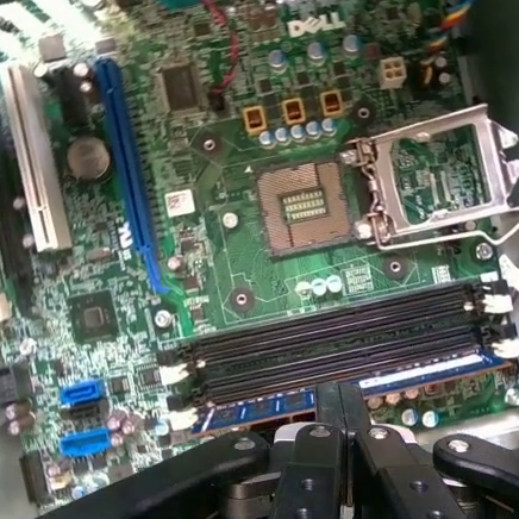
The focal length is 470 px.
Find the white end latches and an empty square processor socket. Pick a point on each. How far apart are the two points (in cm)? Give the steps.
White end latches: at (502, 346), depth: about 21.0 cm
Empty square processor socket: at (305, 207), depth: about 22.6 cm
Difference across the image: about 10.9 cm
Depth difference = 22.6 - 21.0 = 1.6 cm
Distance = sqrt(difference across the image^2 + depth difference^2) = sqrt(10.9^2 + 1.6^2) = 11.0 cm
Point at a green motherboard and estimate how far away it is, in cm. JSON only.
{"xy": [223, 118], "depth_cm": 22.5}
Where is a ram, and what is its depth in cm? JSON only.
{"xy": [418, 376], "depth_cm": 19.8}
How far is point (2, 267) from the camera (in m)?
0.226
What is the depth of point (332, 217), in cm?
22.5
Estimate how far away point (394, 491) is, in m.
0.085
